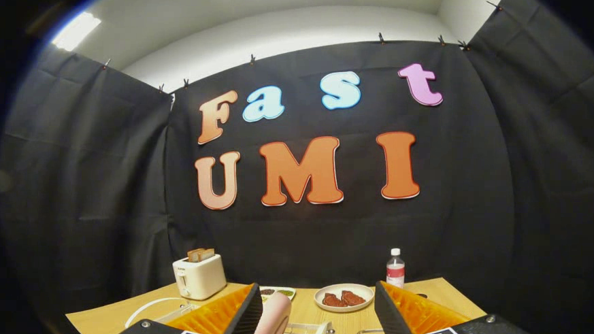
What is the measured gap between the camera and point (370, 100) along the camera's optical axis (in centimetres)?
86.1

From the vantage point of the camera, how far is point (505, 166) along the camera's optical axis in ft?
2.02

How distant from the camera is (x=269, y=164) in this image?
3.093ft

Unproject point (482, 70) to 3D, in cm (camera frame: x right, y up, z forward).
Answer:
(87.2, 60.1, 69.6)

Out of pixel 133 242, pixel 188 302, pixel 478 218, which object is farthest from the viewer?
pixel 133 242

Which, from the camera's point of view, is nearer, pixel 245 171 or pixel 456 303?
pixel 456 303

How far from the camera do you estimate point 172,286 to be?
25.81 inches

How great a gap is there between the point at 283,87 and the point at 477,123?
89.1 centimetres

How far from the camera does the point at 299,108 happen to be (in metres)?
0.95

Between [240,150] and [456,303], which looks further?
[240,150]

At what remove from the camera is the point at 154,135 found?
1.10 metres

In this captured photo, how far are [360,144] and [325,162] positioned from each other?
16.1 cm

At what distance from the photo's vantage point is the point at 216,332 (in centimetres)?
6.9

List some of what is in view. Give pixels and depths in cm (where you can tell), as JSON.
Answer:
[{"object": "small dish", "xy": [277, 292]}, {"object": "bottle", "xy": [395, 268], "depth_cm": 54.1}, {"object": "pink plate", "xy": [267, 330]}]

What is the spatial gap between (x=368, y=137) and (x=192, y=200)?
0.90m

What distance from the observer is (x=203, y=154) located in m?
1.08

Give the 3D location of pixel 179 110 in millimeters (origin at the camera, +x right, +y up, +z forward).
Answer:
(-734, 424, 1215)

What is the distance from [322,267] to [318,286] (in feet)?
0.33
